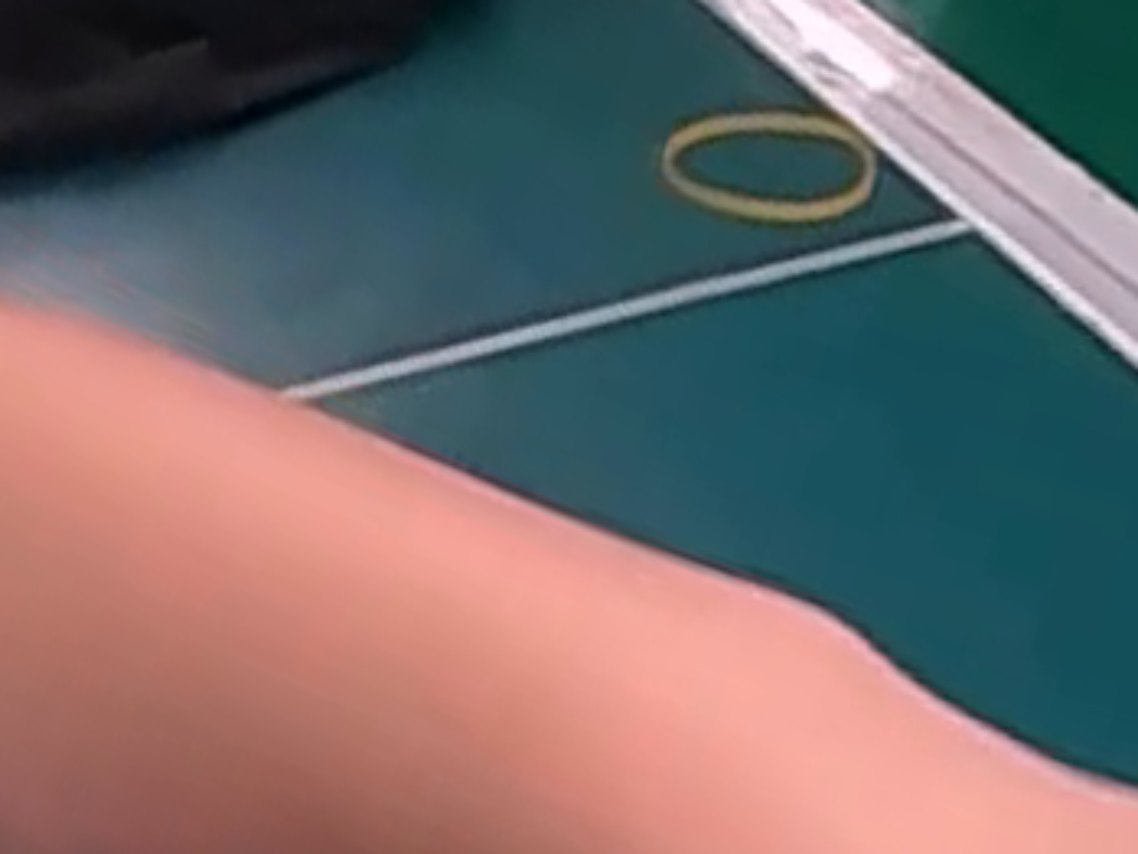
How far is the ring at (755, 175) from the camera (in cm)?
63.4
